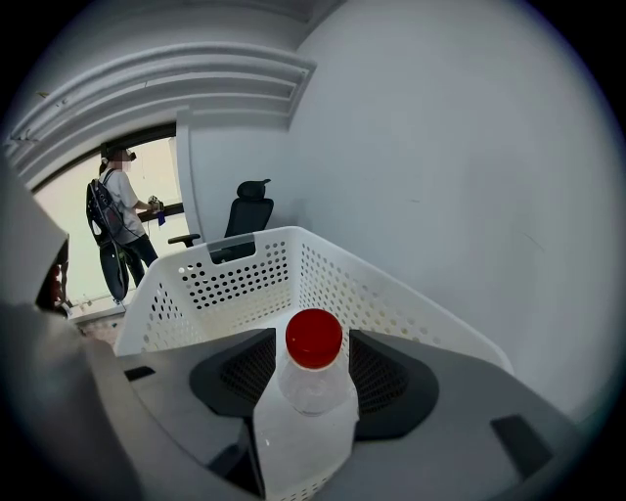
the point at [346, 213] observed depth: 87.5 cm
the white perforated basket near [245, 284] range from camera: 27.5 cm
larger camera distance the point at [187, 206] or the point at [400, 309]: the point at [187, 206]
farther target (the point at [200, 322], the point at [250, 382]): the point at [200, 322]
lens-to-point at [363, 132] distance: 61.1 cm
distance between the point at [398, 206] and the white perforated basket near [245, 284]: 66.1 cm
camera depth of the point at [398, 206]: 58.9 cm
